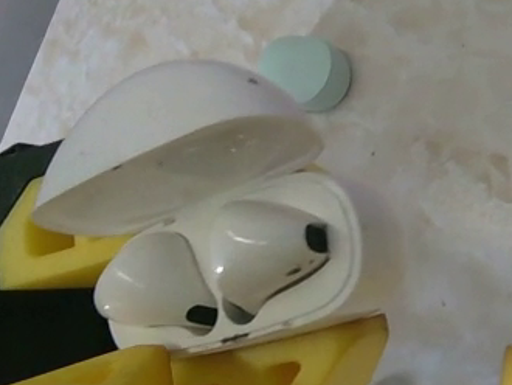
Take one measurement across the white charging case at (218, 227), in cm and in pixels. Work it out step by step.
Physical span ≈ 4.1 cm
Edges: (121, 84), (291, 333)
Apparent span = √((291 − 121)² + (333 − 84)²) = 301 px
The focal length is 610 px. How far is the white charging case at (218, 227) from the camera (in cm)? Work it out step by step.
Depth = focal length × physical span ÷ apparent span = 610 × 4.1 ÷ 301 = 8.3 cm
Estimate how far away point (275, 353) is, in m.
0.092
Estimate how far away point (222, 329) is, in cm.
8.5
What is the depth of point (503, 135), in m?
0.290
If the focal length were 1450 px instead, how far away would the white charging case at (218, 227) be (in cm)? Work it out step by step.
Depth = focal length × physical span ÷ apparent span = 1450 × 4.1 ÷ 301 = 19.8 cm
